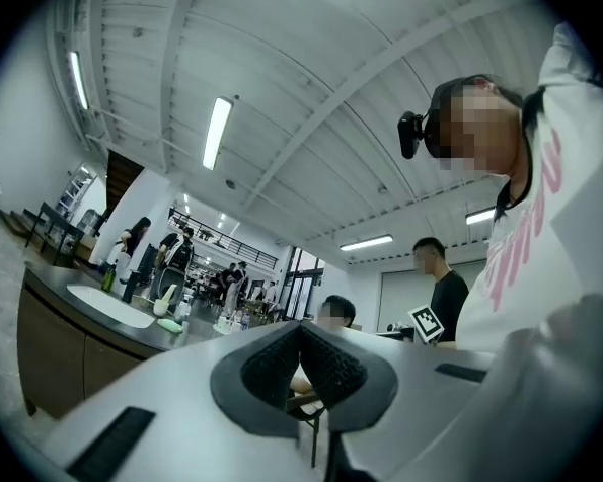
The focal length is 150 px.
The soap at pixel (169,325) appears at a camera distance of 1.7 ft.
Seen from the camera, the surface at (177,326) lies at a depth of 1.9 ft.
The nearer to the camera, of the surface at (351,160) and the surface at (261,205), is the surface at (351,160).
